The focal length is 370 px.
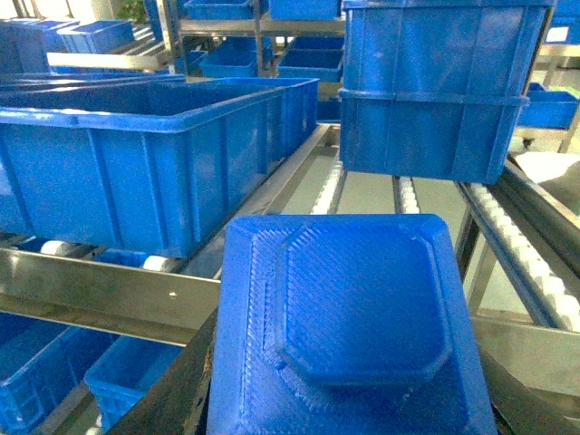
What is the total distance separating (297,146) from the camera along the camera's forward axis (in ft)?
2.92

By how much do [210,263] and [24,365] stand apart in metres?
0.65

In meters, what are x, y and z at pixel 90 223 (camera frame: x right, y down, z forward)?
(-0.246, -0.005, 0.429)

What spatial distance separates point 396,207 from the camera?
0.62 metres

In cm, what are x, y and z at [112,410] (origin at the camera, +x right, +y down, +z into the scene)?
(-36.6, 36.0, 71.5)

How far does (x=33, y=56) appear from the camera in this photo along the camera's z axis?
3.991 feet

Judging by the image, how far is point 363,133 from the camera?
0.74 metres

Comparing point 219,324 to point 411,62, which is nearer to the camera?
point 219,324

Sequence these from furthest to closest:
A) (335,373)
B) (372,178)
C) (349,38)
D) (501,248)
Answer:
1. (372,178)
2. (349,38)
3. (501,248)
4. (335,373)

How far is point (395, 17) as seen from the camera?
2.079ft

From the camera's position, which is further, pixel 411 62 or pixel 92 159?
pixel 411 62

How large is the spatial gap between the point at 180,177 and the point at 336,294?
14.30 inches

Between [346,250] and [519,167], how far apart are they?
793 millimetres

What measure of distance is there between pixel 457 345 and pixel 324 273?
2.5cm

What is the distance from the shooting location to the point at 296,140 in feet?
2.86

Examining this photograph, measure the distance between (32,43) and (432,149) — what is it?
132.4 centimetres

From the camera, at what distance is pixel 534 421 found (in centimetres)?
6.1

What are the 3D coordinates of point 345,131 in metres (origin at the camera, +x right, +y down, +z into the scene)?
(0.094, -0.195, 0.747)

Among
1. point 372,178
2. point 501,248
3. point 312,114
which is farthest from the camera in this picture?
point 312,114

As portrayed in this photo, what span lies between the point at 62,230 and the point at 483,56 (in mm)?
707

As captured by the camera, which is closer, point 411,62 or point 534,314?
point 534,314

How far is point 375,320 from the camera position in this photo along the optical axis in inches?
2.40

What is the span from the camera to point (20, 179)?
1.372 feet
